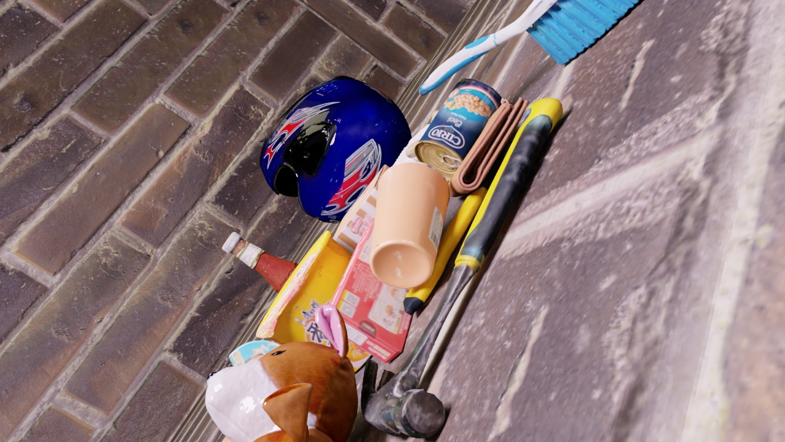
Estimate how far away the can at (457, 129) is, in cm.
71.2
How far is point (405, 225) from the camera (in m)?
0.52
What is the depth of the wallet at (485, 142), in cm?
59.9
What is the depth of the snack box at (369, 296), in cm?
56.9
